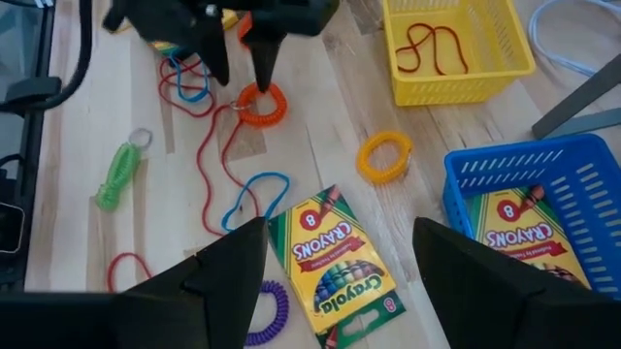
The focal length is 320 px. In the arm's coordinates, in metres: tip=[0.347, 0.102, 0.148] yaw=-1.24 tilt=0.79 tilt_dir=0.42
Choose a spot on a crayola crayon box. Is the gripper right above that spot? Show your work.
Crayola crayon box: at (343, 284)
Where the gripper would land: (341, 279)
Offset right in the image ≈ 0.002 m
Offset up in the image ≈ -0.005 m
Image right, in the arm's axes = (cos(yaw), sin(yaw)) = (cos(-1.24), sin(-1.24)) = (0.325, -0.946)
Image up, in the arm's axes = (-sin(yaw), cos(yaw)) = (0.946, 0.325)
Move = offset right × image right + offset up × image up = 0.002 × (0.325, -0.946) + (-0.005) × (0.946, 0.325) = (-0.004, -0.004) m
Target = tip + move = (0.347, 0.102) + (-0.004, -0.004) = (0.343, 0.098) m
Distance to move = √((-0.004)² + (-0.004)²) = 0.006 m
Lined up (within 0.02 m)? 0.006 < 0.02, so yes
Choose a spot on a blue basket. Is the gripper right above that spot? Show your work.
Blue basket: at (568, 164)
Where the gripper would land: (341, 279)
Offset right in the image ≈ 0.176 m
Offset up in the image ≈ 0.078 m
Image right, in the arm's axes = (cos(yaw), sin(yaw)) = (cos(-1.24), sin(-1.24)) = (0.325, -0.946)
Image up, in the arm's axes = (-sin(yaw), cos(yaw)) = (0.946, 0.325)
Move = offset right × image right + offset up × image up = 0.176 × (0.325, -0.946) + 0.078 × (0.946, 0.325) = (0.131, -0.141) m
Target = tip + move = (0.347, 0.102) + (0.131, -0.141) = (0.478, -0.039) m
Distance to move = √(0.131² + (-0.141)²) = 0.192 m
Lined up (within 0.02 m)? 0.192 ≥ 0.02, so no
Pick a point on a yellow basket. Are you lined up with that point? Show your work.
Yellow basket: at (483, 20)
Where the gripper would land: (341, 279)
Offset right in the image ≈ 0.155 m
Offset up in the image ≈ 0.249 m
Image right, in the arm's axes = (cos(yaw), sin(yaw)) = (cos(-1.24), sin(-1.24)) = (0.325, -0.946)
Image up, in the arm's axes = (-sin(yaw), cos(yaw)) = (0.946, 0.325)
Move = offset right × image right + offset up × image up = 0.155 × (0.325, -0.946) + 0.249 × (0.946, 0.325) = (0.286, -0.066) m
Target = tip + move = (0.347, 0.102) + (0.286, -0.066) = (0.633, 0.036) m
Distance to move = √(0.286² + (-0.066)²) = 0.294 m
Lined up (within 0.02 m)? 0.294 ≥ 0.02, so no
